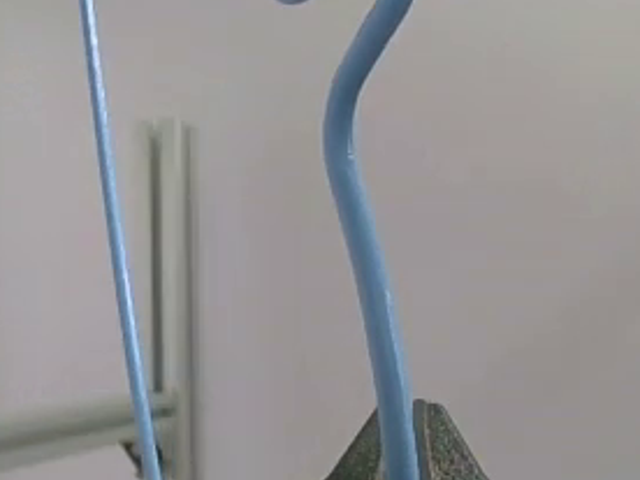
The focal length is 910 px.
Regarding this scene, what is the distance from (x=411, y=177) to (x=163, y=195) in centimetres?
20.6

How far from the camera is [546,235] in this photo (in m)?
0.721

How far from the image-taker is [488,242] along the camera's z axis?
737 mm

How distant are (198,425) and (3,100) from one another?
1.224 ft

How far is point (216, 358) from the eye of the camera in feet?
2.635

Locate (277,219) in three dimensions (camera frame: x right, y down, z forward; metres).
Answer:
(-0.035, -0.017, 0.790)

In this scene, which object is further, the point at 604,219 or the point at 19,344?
the point at 19,344

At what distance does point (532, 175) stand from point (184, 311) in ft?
1.005

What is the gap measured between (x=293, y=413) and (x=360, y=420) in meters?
0.060

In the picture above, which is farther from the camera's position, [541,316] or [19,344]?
[19,344]

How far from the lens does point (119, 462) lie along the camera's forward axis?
88.0 cm

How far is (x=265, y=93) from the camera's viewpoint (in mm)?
800

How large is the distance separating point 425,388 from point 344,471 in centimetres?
64.8

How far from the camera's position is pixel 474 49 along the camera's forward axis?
0.751 m

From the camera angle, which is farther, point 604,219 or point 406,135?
point 406,135

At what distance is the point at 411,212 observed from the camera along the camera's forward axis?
29.96 inches

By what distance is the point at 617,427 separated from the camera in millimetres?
691

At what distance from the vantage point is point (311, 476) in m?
0.769

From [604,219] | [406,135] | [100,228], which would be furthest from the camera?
[100,228]

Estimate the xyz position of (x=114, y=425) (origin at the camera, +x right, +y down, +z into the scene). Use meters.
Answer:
(-0.149, 0.136, 0.673)

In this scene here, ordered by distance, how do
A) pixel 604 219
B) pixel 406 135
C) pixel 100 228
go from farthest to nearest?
pixel 100 228
pixel 406 135
pixel 604 219

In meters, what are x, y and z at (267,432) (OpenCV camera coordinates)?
(-0.044, 0.167, 0.785)

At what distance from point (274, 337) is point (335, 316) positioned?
0.189ft
